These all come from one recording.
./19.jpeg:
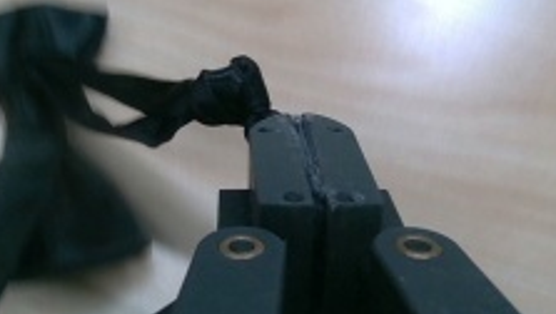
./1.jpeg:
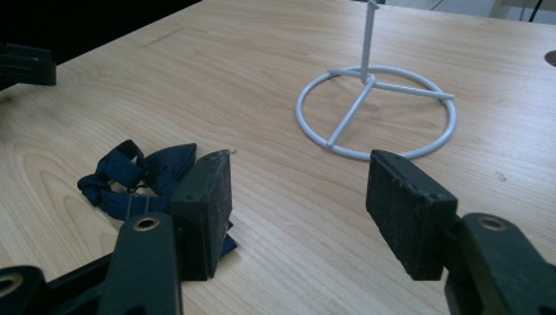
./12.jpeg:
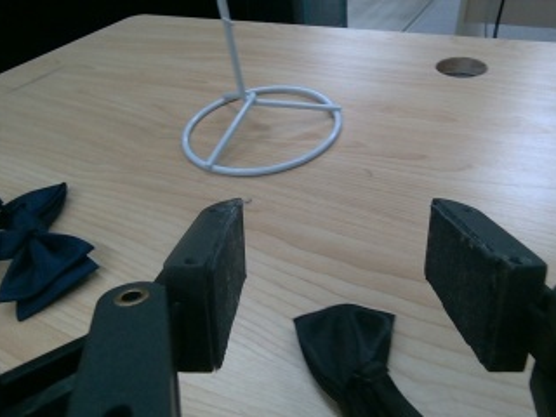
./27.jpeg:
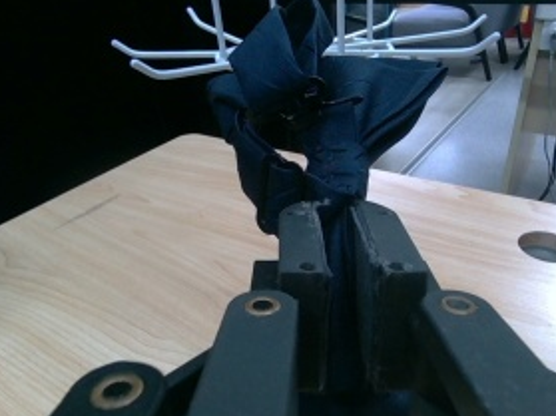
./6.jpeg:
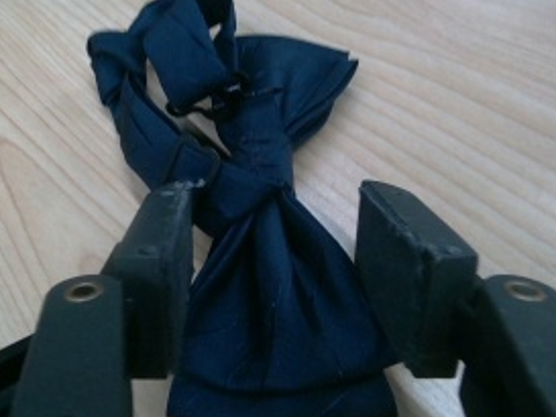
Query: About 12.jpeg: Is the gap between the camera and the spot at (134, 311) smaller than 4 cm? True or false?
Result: false
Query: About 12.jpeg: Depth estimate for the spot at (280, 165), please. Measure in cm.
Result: around 27.9 cm
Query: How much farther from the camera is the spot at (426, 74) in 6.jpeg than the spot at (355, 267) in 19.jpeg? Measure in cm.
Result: 6.3 cm
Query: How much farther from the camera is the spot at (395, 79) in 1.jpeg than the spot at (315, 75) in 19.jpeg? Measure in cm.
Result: 10.0 cm
